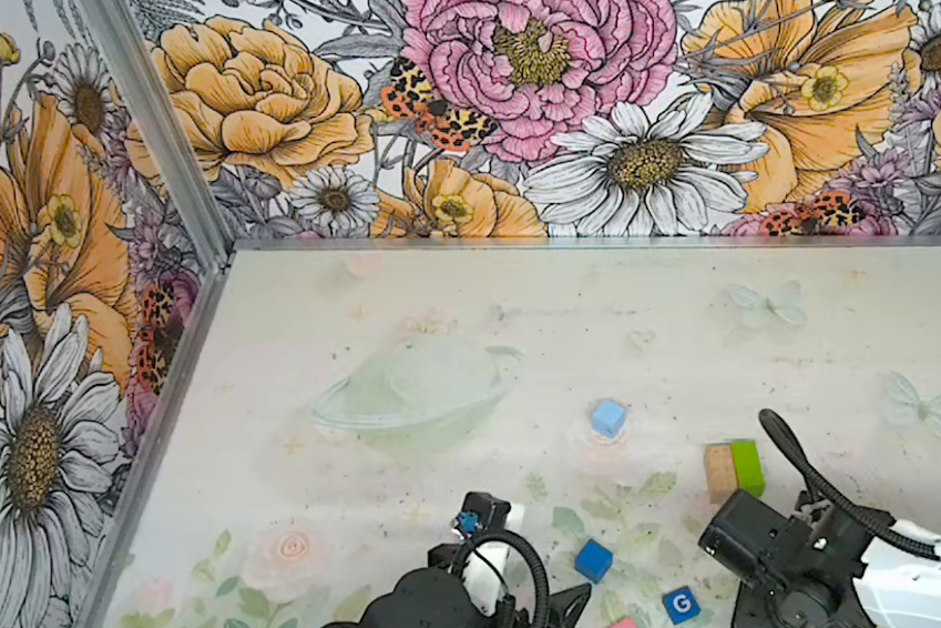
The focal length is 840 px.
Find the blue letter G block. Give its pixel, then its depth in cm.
(681, 604), 88.4 cm
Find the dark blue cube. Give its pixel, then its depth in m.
(593, 560), 0.910 m
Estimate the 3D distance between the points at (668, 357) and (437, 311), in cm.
32.3
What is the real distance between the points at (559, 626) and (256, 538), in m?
0.438
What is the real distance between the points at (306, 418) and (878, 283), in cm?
80.5
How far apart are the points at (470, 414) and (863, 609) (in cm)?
58.2
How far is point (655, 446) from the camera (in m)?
1.020
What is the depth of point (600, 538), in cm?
94.4
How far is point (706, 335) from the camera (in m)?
1.151
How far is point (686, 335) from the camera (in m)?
1.140
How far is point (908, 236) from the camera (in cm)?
129.1
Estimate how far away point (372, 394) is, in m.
1.085
